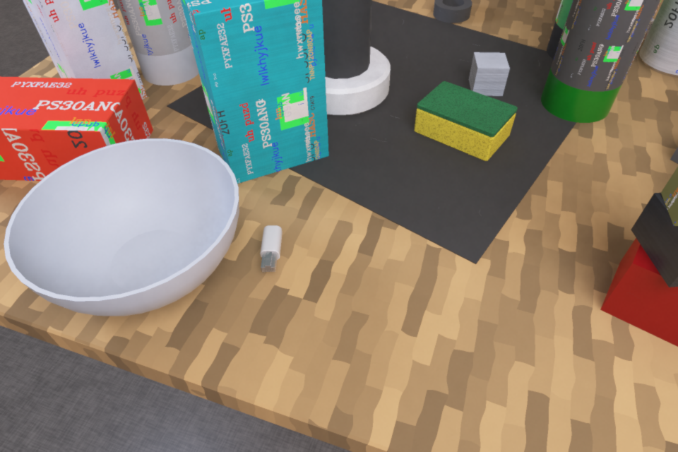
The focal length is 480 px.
what depth is the surface at x=556, y=48 at
Tell me briefly.

Somewhere near 24.7in.

So how far away from us is the surface at x=84, y=373 in this picture? Tell me briefly.

That's 53.6in.

Say which is more distant from the camera: the plug seen at x=270, y=248 or the sponge seen at x=465, y=119. Tell me briefly.

The sponge is further away.

Let me know the depth of the bowl seen at x=125, y=227. Tell me briefly.

I'd say 17.3in.

Report the depth value at the surface at x=470, y=160. Tell me briefly.

19.7in from the camera.

Compute the depth of the surface at x=426, y=99 in camera coordinates. Tell me briefly.

Roughly 20.2in.

